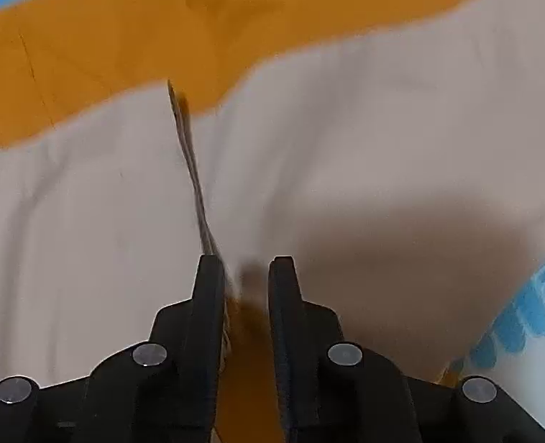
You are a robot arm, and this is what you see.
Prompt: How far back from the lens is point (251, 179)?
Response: 0.168 m.

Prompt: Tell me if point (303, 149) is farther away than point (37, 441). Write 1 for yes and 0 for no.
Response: 1

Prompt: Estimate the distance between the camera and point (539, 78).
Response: 0.181 m.

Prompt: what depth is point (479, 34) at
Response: 0.194 m.

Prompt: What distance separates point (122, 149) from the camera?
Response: 0.182 m.

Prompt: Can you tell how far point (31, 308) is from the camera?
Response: 0.168 m.

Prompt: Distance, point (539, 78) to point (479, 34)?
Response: 0.039 m.

